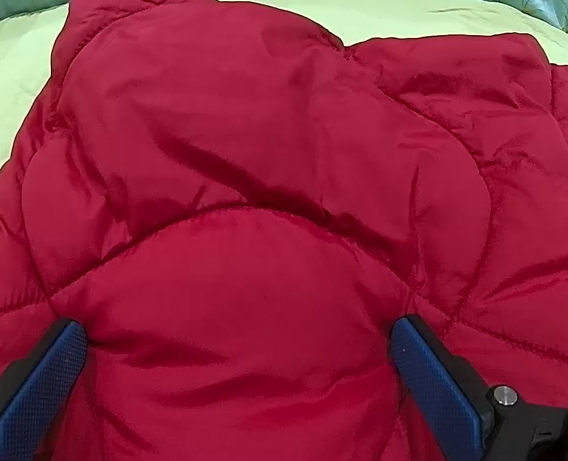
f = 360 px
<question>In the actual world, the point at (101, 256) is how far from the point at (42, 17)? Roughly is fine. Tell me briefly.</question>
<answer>Just about 467 millimetres.</answer>
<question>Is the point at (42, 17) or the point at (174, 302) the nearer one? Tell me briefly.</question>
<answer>The point at (174, 302), by the look of it.</answer>
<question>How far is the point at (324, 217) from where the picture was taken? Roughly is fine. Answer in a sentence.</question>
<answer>I'd say 117 millimetres.</answer>
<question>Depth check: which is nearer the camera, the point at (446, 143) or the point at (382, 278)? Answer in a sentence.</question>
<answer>That would be the point at (382, 278).</answer>
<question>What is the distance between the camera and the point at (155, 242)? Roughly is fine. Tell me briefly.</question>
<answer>105 millimetres or so.</answer>
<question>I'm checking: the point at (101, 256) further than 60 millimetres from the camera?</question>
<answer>yep</answer>
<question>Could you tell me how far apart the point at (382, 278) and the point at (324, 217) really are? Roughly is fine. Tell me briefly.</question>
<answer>About 27 millimetres apart.</answer>
